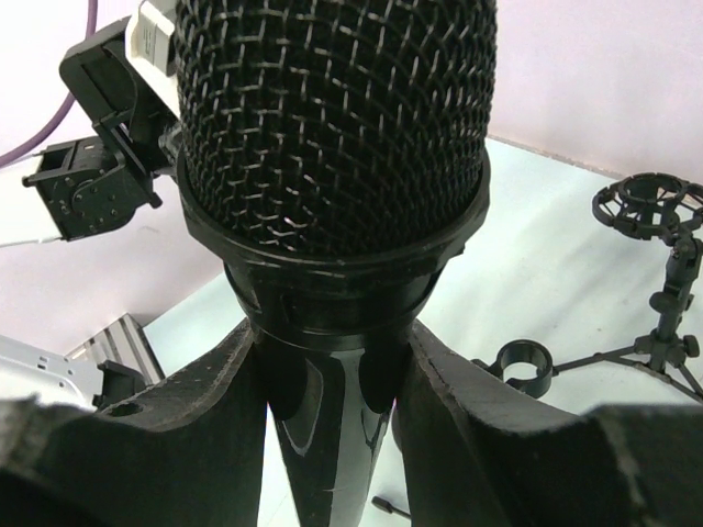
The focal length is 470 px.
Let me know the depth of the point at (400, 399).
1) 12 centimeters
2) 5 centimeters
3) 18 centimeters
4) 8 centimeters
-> 1)
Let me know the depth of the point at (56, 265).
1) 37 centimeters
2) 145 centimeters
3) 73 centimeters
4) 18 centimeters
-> 3)
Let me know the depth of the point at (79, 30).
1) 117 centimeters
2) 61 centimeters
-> 2)
